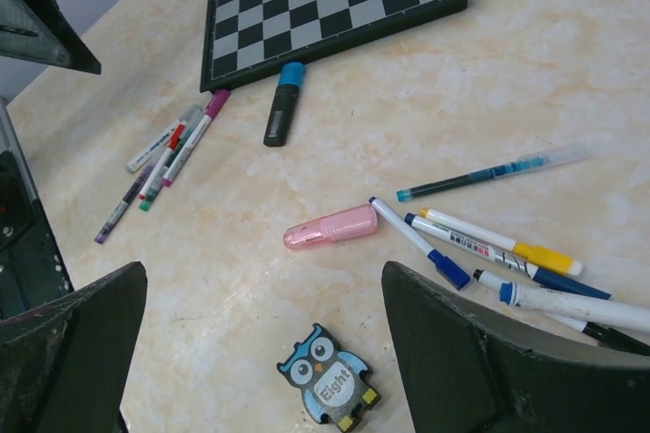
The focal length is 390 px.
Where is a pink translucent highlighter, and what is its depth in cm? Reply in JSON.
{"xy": [352, 223], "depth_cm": 33.7}
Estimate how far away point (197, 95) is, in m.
0.517
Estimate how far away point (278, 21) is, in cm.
48.3
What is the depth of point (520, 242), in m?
0.283
